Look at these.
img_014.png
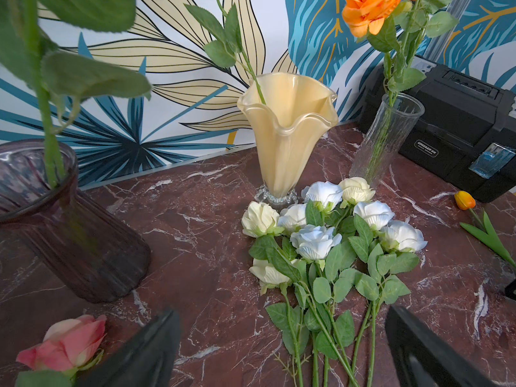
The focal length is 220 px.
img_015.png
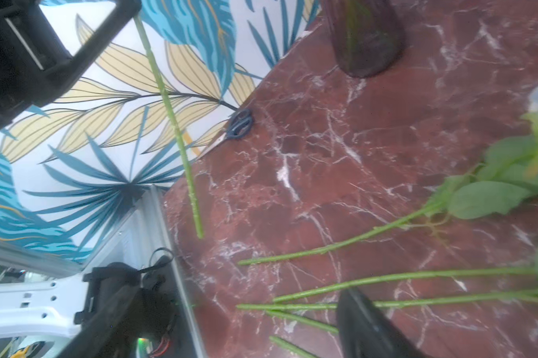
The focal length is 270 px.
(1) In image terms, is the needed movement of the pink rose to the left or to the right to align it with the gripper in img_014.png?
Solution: right
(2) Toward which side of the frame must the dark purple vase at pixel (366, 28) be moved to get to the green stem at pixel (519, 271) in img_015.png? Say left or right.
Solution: right
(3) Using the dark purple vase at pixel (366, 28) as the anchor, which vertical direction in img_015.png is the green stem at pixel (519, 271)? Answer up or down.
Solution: down
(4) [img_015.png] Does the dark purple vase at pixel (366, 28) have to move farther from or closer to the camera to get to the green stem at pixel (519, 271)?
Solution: closer
